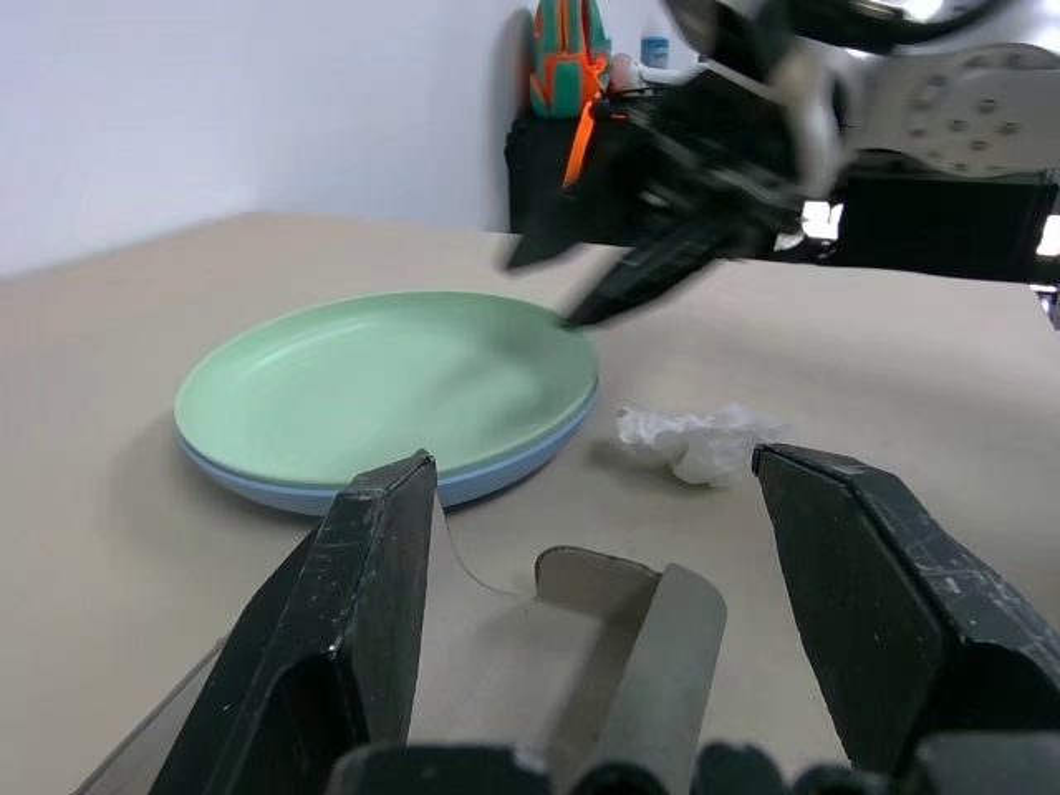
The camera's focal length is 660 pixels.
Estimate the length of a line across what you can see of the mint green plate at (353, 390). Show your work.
Real span ≈ 18.4 cm
Endpoints: (176, 407), (597, 368)
Span in the image = sqrt((597 - 176)^2 + (407 - 368)^2) = 423 px
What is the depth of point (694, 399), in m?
0.32
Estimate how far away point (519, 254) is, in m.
0.27
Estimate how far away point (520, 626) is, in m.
0.20
